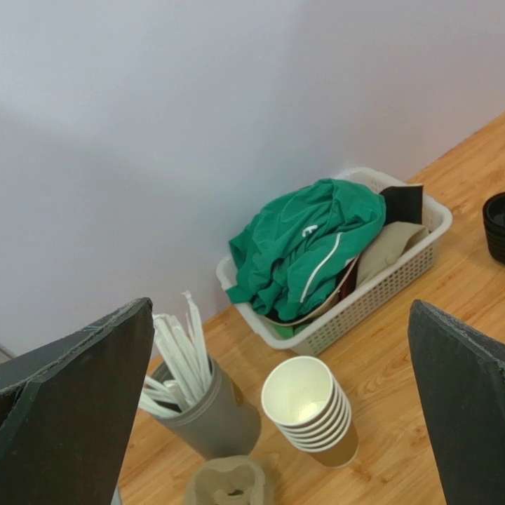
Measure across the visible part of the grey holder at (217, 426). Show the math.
Physical size ≈ 9.8 cm
Edge pixels: (189, 445), (242, 393)
Size in the image = sqrt((242 - 189)^2 + (445 - 393)^2) = 74 px
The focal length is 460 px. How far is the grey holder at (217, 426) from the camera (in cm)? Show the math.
Depth = focal length * physical size / size in the image = 460 * 9.8 / 74 = 60.9 cm
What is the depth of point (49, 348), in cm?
10.0
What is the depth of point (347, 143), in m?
0.849
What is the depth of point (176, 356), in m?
0.630
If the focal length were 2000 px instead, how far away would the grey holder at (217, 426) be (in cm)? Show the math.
Depth = focal length * physical size / size in the image = 2000 * 9.8 / 74 = 264.9 cm
